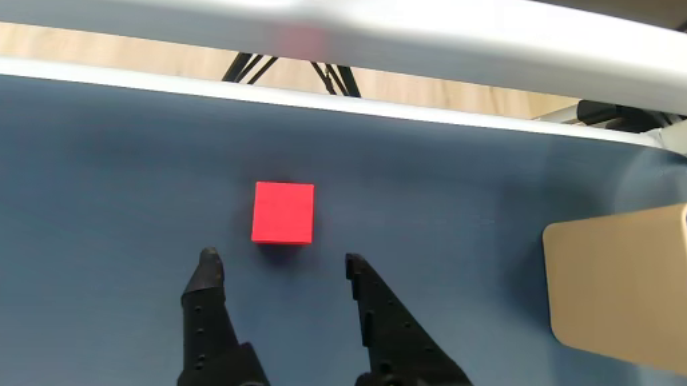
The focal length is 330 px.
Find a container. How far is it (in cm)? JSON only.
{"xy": [655, 291], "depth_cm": 14.9}
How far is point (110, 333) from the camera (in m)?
0.182
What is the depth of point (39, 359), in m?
0.175
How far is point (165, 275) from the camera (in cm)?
19.1
